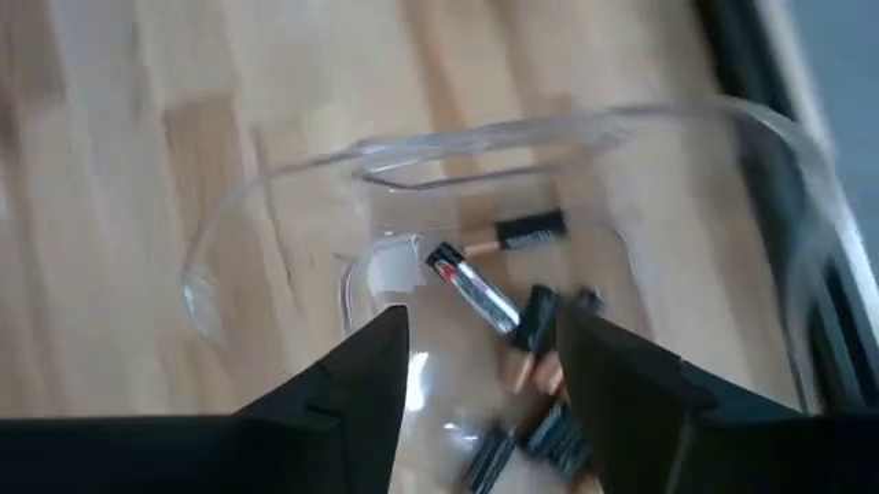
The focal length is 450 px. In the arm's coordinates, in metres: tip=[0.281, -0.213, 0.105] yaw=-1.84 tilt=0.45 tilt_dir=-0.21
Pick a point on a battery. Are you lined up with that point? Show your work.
Battery: at (473, 286)
Where the gripper would land: (477, 305)
Offset right in the picture ≈ -0.002 m
Offset up in the picture ≈ 0.010 m
Picture right, in the arm's axes = (cos(yaw), sin(yaw)) = (cos(-1.84), sin(-1.84)) = (-0.266, -0.964)
Picture up, in the arm's axes = (-sin(yaw), cos(yaw)) = (0.964, -0.266)
Move = offset right * picture right + offset up * picture up = -0.002 * (-0.266, -0.964) + 0.010 * (0.964, -0.266) = (0.010, -0.001) m
Goal = tip + move = (0.281, -0.213) + (0.010, -0.001) = (0.291, -0.214) m
Length of the move = sqrt(0.010^2 + (-0.001)^2) = 0.010 m
Lined up (within 0.02 m)? 0.010 < 0.02, so yes
